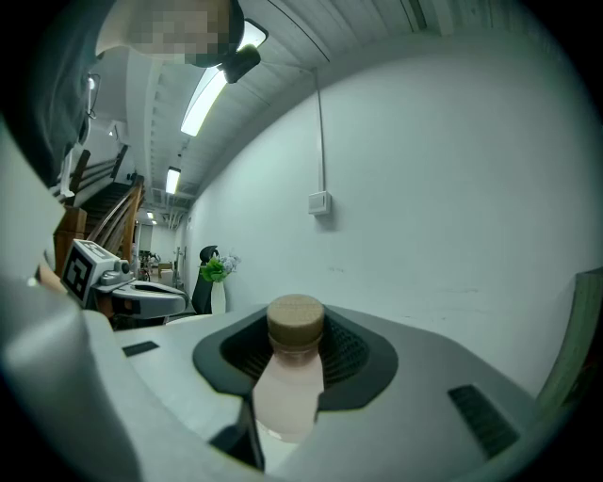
Question: I'd like to know which is nearer the camera: the spot at [297, 319] or the spot at [220, 246].
Answer: spot at [297, 319]

Question: Is the gap between the camera and the spot at [211, 124] smaller than 1000 mm? (Y/N)
Answer: N

Question: distance camera the spot at [263, 291]
[mm] A rough figure will do.
Answer: 813

Question: Roughly how far is the spot at [212, 127] from the spot at [297, 319] in the actual scene in mm? A rough figure will do.
Answer: 2269

Question: Compute the depth of the spot at [340, 255] in camera coordinates. [mm] A rough figure will do.
Answer: 529

Question: Range to the spot at [263, 219] in mm? A rough figure will do.
Answer: 885

Question: Range to the spot at [212, 127] in mm? A rough figure will do.
Answer: 1375

